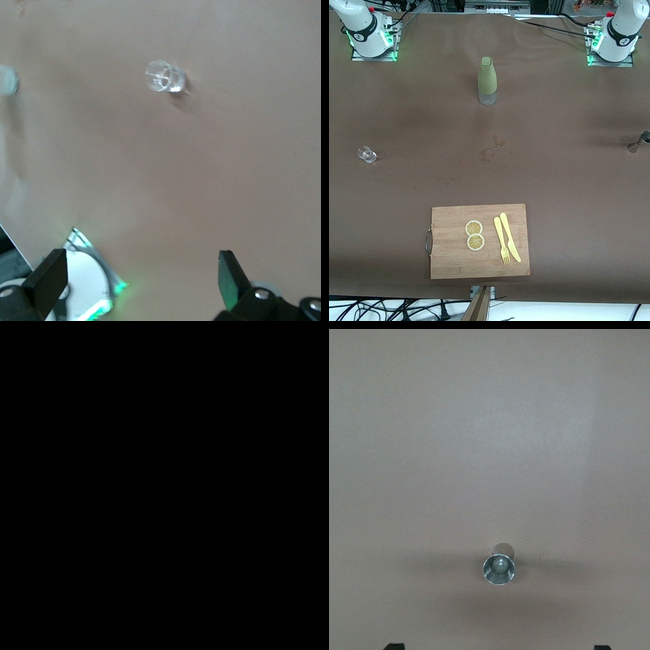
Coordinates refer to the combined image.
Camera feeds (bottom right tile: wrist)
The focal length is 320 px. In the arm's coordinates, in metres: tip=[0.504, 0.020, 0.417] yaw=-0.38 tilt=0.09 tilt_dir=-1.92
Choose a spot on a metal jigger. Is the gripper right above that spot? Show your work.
Metal jigger: at (499, 565)
Where the gripper would land: (515, 522)
Error right in the picture ~ -0.024 m
Error up in the picture ~ -0.051 m
Picture right, in the arm's axes = (cos(yaw), sin(yaw)) = (cos(-0.38), sin(-0.38)) = (0.929, -0.371)
Picture up, in the arm's axes = (-sin(yaw), cos(yaw)) = (0.371, 0.929)
Move = error right * picture right + error up * picture up = -0.024 * (0.929, -0.371) + (-0.051) * (0.371, 0.929) = (-0.041, -0.038) m
Target = tip + move = (0.504, 0.020) + (-0.041, -0.038) = (0.463, -0.018) m
Distance to move = sqrt((-0.041)**2 + (-0.038)**2) = 0.056 m
Lined up (within 0.02 m)? 0.056 >= 0.02, so no
